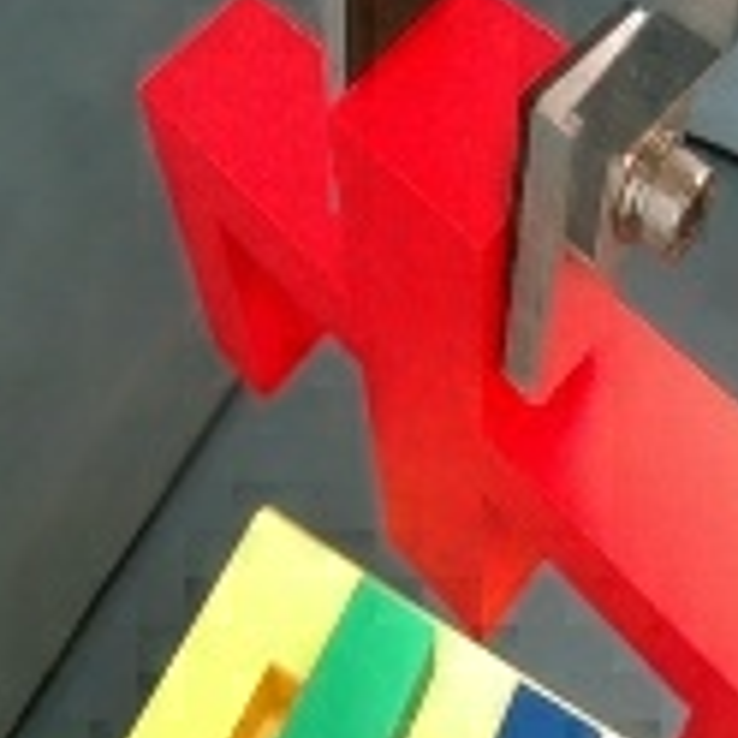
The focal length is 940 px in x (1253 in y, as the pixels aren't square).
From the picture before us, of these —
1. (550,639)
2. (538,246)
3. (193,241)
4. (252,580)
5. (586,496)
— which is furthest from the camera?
(550,639)

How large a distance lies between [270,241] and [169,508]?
1.058ft

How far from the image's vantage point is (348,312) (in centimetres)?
18.0

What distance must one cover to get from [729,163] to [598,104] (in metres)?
0.549

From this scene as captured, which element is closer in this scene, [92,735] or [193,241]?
[193,241]

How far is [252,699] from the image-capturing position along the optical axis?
384 mm

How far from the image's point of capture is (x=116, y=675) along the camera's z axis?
44.8cm

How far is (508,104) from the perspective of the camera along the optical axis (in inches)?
5.69

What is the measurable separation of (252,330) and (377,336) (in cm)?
7.4

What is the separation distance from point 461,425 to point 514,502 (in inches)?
0.55

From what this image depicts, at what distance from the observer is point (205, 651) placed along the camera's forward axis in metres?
0.392

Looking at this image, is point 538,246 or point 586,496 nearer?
point 538,246

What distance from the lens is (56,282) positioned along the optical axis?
464 mm

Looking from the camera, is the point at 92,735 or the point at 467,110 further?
the point at 92,735

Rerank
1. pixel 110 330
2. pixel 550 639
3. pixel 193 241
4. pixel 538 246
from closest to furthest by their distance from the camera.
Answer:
pixel 538 246 → pixel 193 241 → pixel 550 639 → pixel 110 330

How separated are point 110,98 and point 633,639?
0.408 m

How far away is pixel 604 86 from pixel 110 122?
413 millimetres

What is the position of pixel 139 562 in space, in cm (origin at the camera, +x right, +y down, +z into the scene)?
(-11.7, 7.5, 47.8)

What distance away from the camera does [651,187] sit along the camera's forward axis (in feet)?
0.384

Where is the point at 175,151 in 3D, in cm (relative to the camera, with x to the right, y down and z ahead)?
(-4.2, -3.5, 20.8)

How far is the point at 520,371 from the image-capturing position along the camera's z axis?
14.9cm

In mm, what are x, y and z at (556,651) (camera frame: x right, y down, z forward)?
(92, 104, 447)

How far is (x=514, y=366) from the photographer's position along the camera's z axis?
5.88 inches
